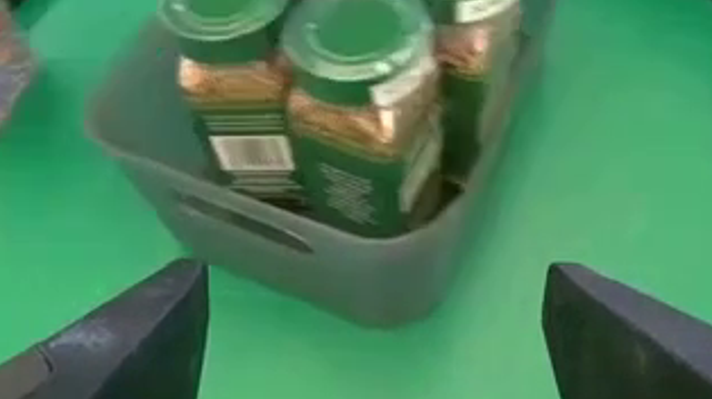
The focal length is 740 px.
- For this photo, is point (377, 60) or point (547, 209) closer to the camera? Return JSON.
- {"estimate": "point (377, 60)"}
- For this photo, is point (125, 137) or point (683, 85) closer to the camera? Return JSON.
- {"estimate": "point (125, 137)"}
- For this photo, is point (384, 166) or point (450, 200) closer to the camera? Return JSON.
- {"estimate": "point (384, 166)"}
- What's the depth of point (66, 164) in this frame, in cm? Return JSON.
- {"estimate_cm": 35.0}
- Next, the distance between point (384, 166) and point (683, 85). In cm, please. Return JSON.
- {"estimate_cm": 17.8}
